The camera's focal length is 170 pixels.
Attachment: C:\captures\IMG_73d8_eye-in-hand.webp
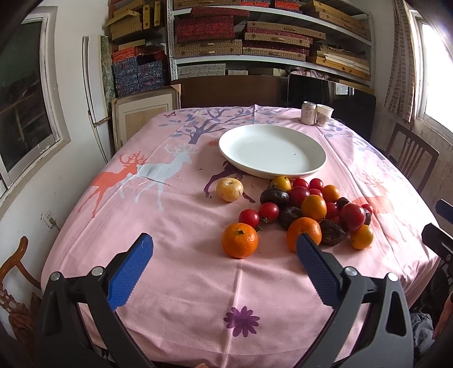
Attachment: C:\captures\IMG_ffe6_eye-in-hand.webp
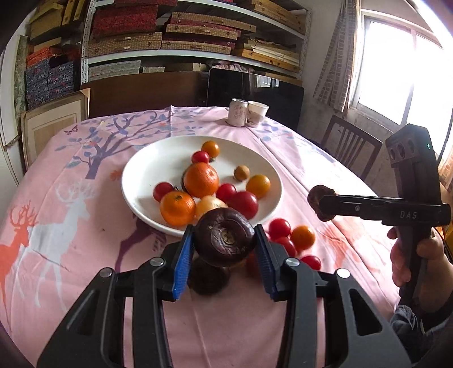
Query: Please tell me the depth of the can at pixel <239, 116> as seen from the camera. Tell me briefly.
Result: The can at pixel <239, 116> sits 55.1 cm from the camera.
